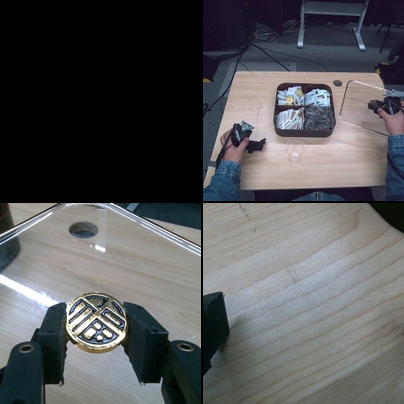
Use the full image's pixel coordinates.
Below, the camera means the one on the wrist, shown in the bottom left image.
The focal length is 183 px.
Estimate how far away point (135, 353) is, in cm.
8.0
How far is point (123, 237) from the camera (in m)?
0.300
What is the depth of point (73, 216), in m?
0.335
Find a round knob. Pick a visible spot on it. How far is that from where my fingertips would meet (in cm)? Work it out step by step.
Where the fingertips would meet: pixel (92, 314), depth ≈ 11.2 cm
Round knob: pixel (96, 321), depth ≈ 8.9 cm
Ahead = object depth - fingertip depth = 8.9 - 11.2 = -2.3 cm
Right of the fingertips ≈ 0.0 cm
Down from the fingertips ≈ 0.2 cm
Straight-line distance = √(ahead² + right² + down²) = √((-2.3)² + 0.0² + 0.2²) = 2.3 cm
